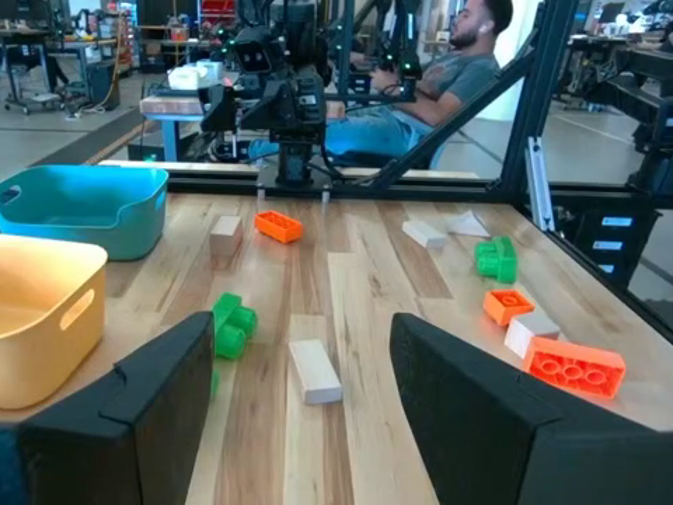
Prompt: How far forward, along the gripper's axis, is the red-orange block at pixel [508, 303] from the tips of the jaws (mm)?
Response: 305mm or so.

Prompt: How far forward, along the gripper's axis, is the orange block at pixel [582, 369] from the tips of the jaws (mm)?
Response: 213mm or so.

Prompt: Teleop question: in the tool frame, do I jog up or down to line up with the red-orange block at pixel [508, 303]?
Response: It's down in the gripper's frame.

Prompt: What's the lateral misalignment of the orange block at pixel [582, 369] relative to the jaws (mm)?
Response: About 240mm to the right, I think.

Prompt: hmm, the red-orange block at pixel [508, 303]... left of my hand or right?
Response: right

